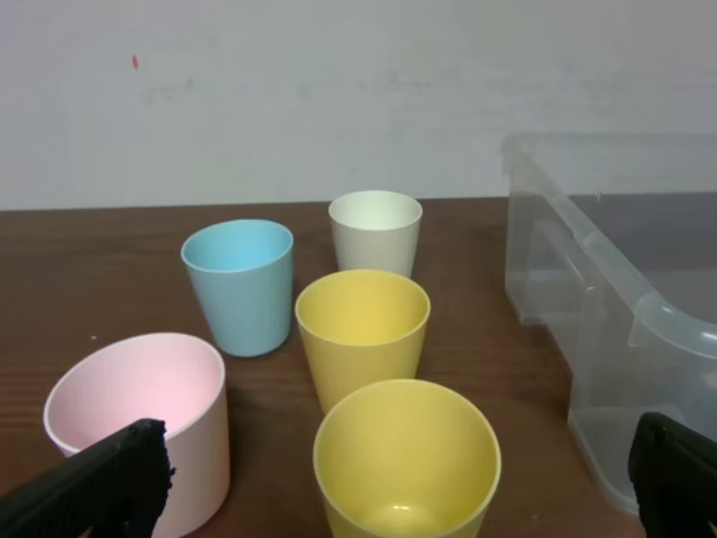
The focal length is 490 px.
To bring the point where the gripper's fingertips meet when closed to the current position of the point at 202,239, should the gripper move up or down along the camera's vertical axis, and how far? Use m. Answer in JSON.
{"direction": "up", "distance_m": 0.055}

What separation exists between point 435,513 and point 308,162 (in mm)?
429

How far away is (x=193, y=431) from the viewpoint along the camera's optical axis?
0.216 meters

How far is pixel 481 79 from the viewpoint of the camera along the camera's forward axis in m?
0.534

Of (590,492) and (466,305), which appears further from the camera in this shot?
(466,305)

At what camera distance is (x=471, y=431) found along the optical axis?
211mm

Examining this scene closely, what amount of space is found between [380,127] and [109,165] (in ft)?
1.030

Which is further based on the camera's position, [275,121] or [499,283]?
[275,121]

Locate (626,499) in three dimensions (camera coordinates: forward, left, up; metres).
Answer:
(0.081, -0.047, -0.040)

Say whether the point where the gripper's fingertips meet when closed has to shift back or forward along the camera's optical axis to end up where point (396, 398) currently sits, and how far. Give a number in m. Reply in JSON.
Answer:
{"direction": "forward", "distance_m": 0.131}

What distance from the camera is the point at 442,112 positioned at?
55.2 centimetres

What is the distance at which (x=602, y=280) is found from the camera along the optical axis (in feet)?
0.737

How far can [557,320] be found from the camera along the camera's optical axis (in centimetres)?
33.7

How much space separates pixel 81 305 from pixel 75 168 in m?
0.226

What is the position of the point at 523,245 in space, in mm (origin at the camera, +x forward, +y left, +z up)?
(366, -127, 18)

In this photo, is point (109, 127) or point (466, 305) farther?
point (109, 127)

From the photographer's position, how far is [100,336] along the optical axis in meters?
0.389

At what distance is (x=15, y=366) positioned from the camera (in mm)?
363

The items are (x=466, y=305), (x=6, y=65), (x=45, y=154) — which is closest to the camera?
(x=466, y=305)

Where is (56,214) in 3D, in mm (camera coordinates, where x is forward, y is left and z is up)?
(587, 353, 64)

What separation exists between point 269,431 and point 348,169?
35.8 cm

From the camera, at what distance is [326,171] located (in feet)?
1.921

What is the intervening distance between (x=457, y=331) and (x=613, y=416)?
154mm

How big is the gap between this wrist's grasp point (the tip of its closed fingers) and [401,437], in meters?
0.148

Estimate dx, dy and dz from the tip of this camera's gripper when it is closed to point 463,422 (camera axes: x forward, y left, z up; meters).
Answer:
(0.119, -0.042, -0.035)

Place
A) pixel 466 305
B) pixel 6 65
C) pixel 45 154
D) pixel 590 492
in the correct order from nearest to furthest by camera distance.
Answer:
pixel 590 492 < pixel 466 305 < pixel 6 65 < pixel 45 154

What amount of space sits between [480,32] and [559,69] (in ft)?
0.334
